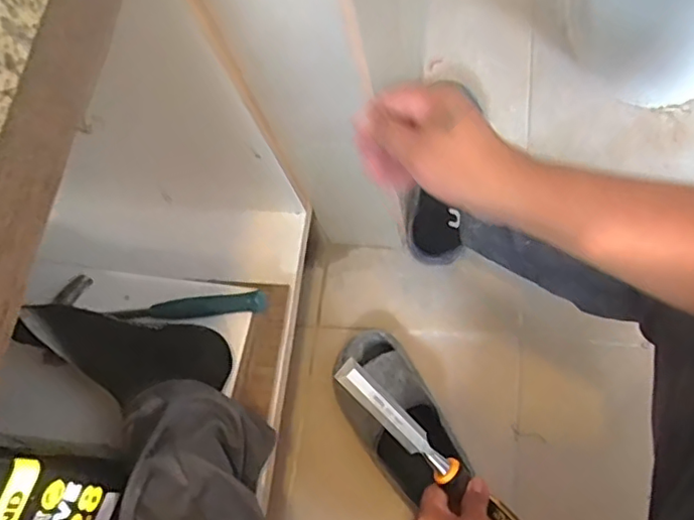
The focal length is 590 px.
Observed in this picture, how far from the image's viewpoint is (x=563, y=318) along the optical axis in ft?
2.61

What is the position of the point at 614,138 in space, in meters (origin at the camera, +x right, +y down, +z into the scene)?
(0.430, -0.194, 0.897)

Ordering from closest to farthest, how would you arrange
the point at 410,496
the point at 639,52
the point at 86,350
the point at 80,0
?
the point at 80,0 < the point at 86,350 < the point at 410,496 < the point at 639,52

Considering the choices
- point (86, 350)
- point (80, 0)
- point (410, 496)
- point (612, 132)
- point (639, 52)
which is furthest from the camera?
point (612, 132)

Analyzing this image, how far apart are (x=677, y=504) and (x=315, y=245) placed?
61.4 cm

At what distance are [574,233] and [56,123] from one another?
0.31 meters

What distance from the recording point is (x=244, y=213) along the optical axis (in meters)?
0.81

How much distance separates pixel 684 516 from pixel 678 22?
1.934 feet

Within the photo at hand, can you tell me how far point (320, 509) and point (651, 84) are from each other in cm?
79.1

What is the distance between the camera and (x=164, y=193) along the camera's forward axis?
80.7 cm

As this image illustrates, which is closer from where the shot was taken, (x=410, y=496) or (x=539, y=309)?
(x=410, y=496)

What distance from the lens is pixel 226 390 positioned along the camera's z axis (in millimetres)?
681

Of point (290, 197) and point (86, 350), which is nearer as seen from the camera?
point (86, 350)

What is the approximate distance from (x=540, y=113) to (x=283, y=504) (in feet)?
2.33

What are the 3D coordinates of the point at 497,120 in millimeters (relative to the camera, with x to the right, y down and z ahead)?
(254, -230, 966)

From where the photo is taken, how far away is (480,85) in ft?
3.19

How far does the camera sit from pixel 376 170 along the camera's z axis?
0.46 metres

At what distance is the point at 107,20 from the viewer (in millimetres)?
398

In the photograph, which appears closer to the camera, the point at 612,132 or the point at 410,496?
the point at 410,496

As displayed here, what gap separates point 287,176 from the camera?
724 millimetres

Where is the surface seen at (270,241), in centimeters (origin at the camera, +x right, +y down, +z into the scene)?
(-9.0, -2.1, 76.9)

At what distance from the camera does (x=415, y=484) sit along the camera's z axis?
0.73m

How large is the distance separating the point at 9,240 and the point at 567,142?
0.81 m
